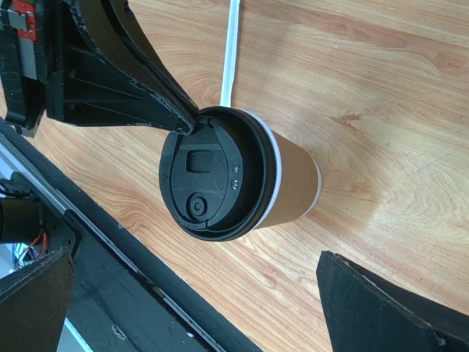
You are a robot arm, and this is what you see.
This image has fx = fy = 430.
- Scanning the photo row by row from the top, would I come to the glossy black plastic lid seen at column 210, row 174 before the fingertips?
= yes
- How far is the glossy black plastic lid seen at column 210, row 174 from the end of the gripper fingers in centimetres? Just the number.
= 12.5
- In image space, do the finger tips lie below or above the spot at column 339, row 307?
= above
